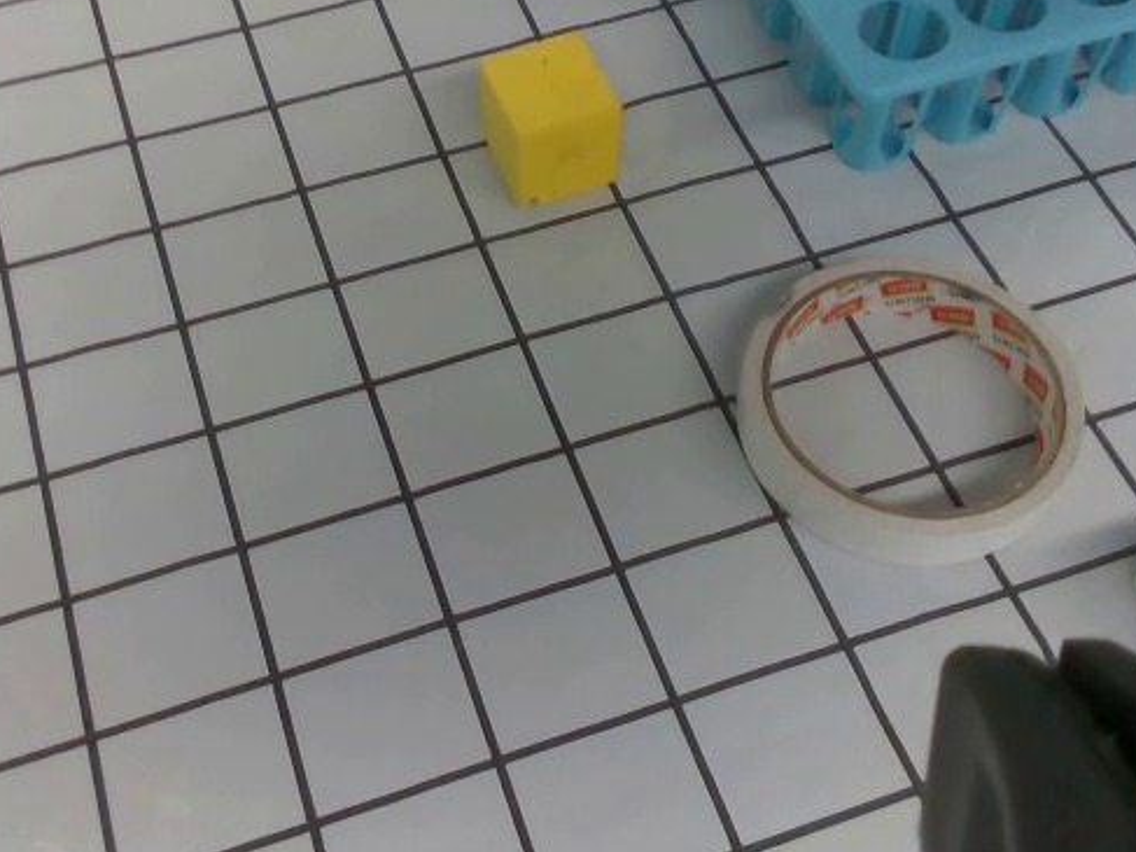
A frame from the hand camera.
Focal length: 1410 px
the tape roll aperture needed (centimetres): 9
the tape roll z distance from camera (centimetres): 43
